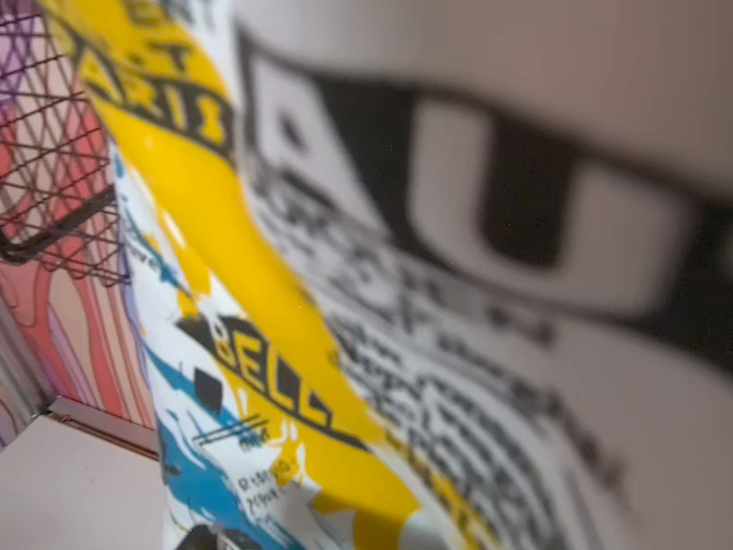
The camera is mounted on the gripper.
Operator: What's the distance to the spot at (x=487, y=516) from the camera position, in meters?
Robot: 0.078 m or so.
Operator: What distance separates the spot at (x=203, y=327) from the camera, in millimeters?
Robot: Somewhere near 94 mm.
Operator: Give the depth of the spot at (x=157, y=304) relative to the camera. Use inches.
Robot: It's roughly 3.8 in from the lens.
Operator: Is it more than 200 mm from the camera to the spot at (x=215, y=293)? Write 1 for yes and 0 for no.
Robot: 0
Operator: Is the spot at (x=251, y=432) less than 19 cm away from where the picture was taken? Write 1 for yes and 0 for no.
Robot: 1
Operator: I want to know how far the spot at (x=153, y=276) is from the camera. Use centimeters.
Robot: Maybe 9.5 cm.
